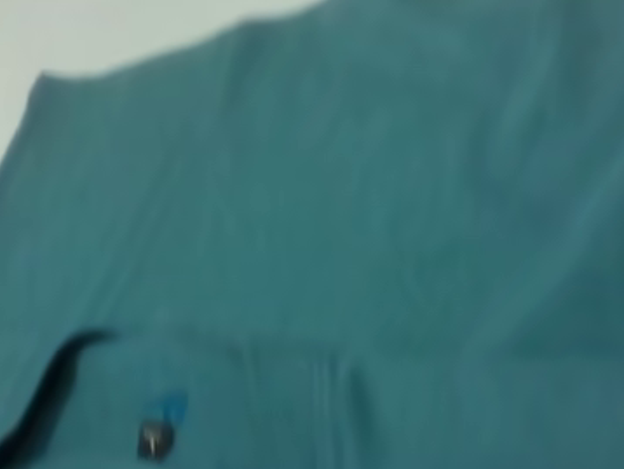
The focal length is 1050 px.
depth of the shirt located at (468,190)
36.6 cm
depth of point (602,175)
33.1 cm
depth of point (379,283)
36.5 cm
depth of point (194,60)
56.5 cm
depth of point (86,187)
54.1 cm
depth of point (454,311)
33.6 cm
